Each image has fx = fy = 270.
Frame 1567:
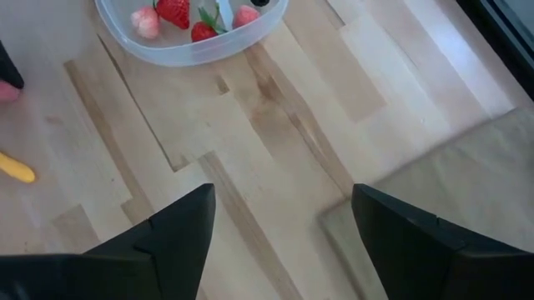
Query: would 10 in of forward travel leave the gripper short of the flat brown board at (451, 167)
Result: no
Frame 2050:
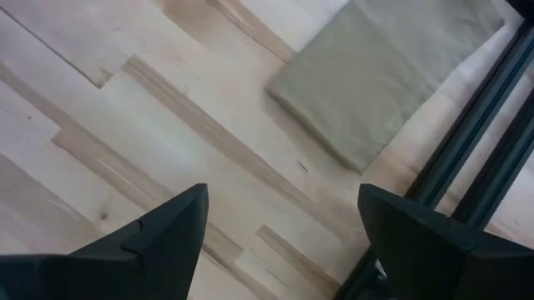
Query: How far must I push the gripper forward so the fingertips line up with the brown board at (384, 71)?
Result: approx. 7.1 in
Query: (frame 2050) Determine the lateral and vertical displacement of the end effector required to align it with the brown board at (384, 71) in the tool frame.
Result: right by 4.2 in, up by 1.4 in
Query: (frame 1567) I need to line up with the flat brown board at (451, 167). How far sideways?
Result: right by 6.9 in
